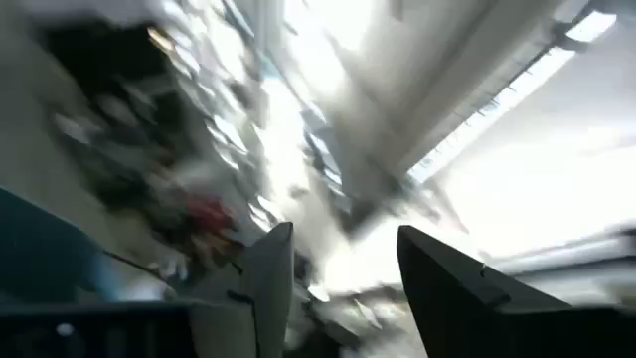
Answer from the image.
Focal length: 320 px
What margin of depth does the point at <278, 337> have over the point at <248, 310>? about 1.0 inches
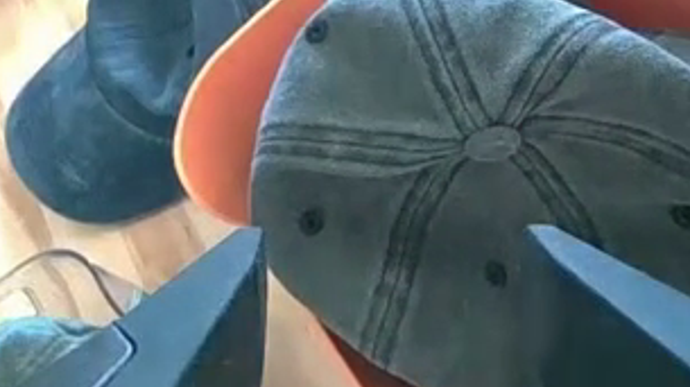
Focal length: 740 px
What margin of depth does the point at <82, 121> have over the point at <632, 166>? about 9.3 inches
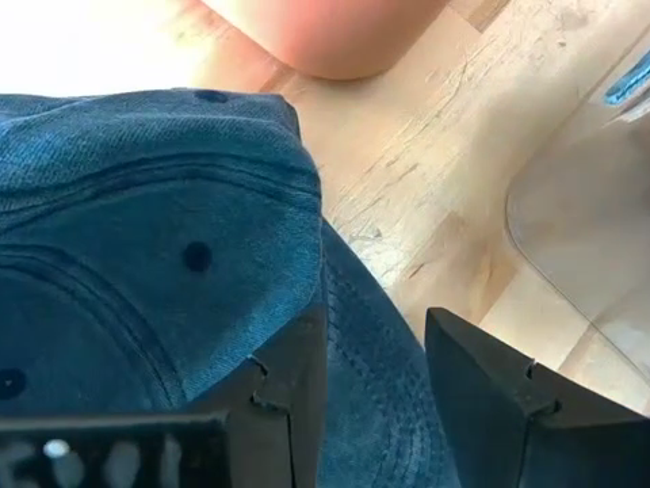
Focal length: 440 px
What margin of depth does the point at <379, 96> have over the point at <167, 347>? about 3.1 inches
